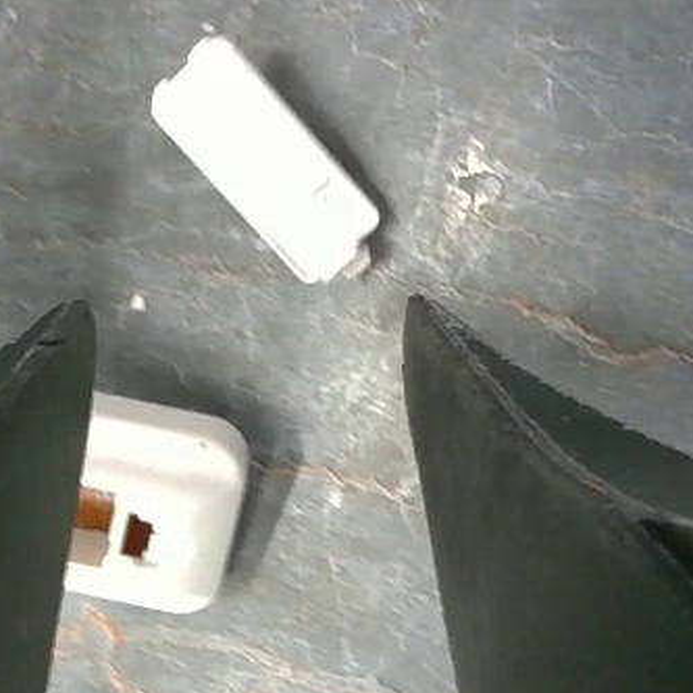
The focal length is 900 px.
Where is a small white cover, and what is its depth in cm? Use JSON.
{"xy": [267, 159], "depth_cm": 20.6}
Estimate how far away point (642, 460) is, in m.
0.081
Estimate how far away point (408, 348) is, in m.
0.141
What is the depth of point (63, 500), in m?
0.124
